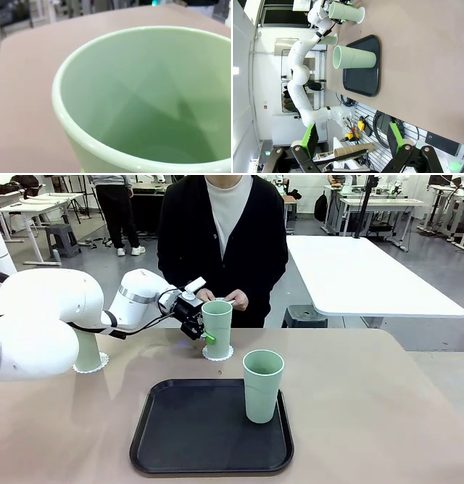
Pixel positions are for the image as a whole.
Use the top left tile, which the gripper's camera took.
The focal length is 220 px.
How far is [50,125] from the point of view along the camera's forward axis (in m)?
0.28

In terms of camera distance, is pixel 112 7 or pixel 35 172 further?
pixel 112 7

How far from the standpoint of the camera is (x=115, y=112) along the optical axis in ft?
0.40

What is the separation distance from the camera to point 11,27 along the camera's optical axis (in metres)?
2.97

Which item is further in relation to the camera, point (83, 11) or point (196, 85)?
point (83, 11)

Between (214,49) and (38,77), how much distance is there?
0.33 metres

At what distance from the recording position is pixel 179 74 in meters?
0.12

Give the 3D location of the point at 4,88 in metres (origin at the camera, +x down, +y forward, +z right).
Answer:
(0.003, 0.354, -0.200)

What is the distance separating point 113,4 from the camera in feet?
6.23

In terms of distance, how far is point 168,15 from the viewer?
2.016 feet

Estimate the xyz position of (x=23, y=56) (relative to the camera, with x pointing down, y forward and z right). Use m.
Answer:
(-0.068, 0.450, -0.202)

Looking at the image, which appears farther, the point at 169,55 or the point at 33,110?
the point at 33,110

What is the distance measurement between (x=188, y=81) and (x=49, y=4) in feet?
6.00

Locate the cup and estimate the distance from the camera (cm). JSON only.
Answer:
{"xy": [174, 128], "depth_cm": 13.1}

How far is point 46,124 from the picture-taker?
278mm

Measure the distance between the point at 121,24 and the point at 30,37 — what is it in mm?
245

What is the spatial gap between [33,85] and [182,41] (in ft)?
1.00

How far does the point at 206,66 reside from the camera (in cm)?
10.6
